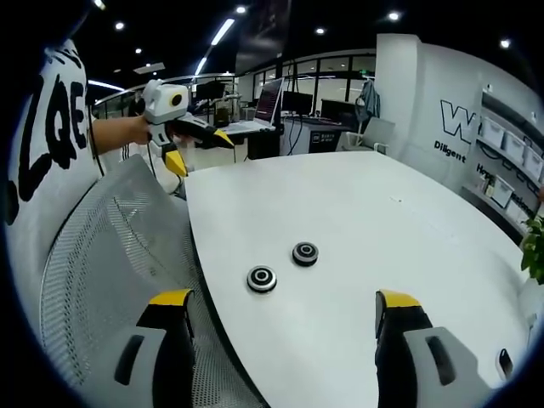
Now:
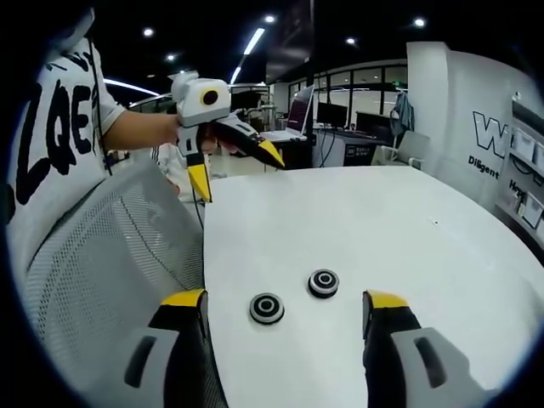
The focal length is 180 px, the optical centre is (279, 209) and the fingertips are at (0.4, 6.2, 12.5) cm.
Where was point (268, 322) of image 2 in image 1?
[264, 290]
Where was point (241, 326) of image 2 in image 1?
[242, 295]
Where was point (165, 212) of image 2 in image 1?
[155, 207]
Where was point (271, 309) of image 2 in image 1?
[266, 279]
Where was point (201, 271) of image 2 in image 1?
[194, 257]
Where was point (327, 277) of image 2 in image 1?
[308, 248]
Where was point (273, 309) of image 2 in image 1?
[267, 278]
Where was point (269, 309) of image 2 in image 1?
[264, 279]
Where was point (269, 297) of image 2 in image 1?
[263, 268]
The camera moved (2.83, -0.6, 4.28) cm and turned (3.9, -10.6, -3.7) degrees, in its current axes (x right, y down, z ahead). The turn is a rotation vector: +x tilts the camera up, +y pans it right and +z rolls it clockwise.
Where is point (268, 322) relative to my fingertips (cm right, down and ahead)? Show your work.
Same point in image 1: (264, 290)
Lens distortion: large, but it mostly cancels out here
Corrected for the turn = (264, 290) rotated by (-3.9, 10.6, 3.7) degrees = (292, 305)
Disparity in x = 292 - 268 = 24 px
Pixels from centre = 292 - 279 = 13 px
Depth = (focal length * move right - pixels from centre * move ahead) / disparity = (180 * 2.83 - 13 * 4.28) / 24 = (509.4 - 55.64) / 24 = 453.76 / 24 = 18.9 cm
Right of the camera ≈ -1.4 cm
Down from the camera ≈ 13.9 cm
From the fingertips = (right, down, depth) - fingertips = (-1.4, 13.9, 18.9) - (0.4, 6.2, 12.5) = (-1.8, 7.7, 6.4) cm
Is that point where the fingertips would close? no
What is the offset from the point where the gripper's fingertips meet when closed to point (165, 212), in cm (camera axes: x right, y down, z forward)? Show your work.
Same point in image 1: (155, 207)
Lens distortion: too large to triangulate
Estimated depth ≈ 27.0 cm
Right of the camera ≈ -20.0 cm
Down from the camera ≈ 0.7 cm
From the fingertips = (right, down, depth) - fingertips = (-20.0, 0.7, 27.0) - (0.4, 6.2, 12.5) = (-20.4, -5.5, 14.5) cm
Is that point where the fingertips would close? no
